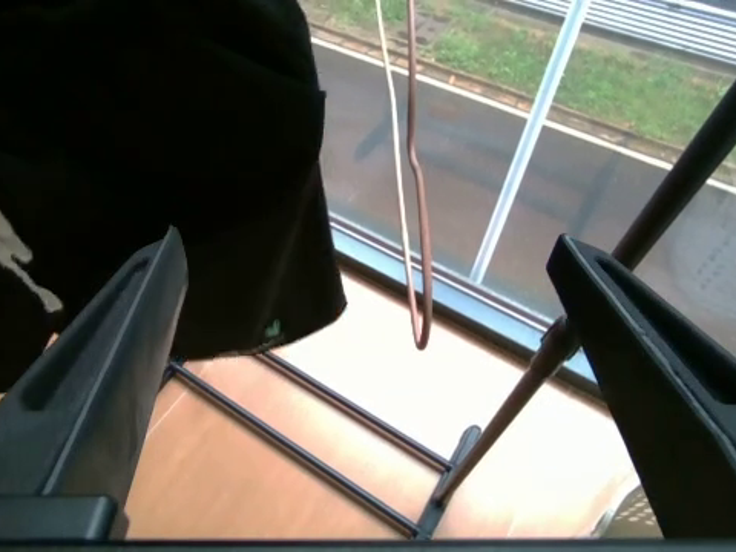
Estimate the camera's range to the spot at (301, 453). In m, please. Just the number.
1.121
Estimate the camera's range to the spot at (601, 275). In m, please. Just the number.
0.134
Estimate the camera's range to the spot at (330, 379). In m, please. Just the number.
1.231
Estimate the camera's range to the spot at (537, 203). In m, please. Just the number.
1.135
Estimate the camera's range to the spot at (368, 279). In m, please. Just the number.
1.403
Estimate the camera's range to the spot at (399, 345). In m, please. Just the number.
1.283
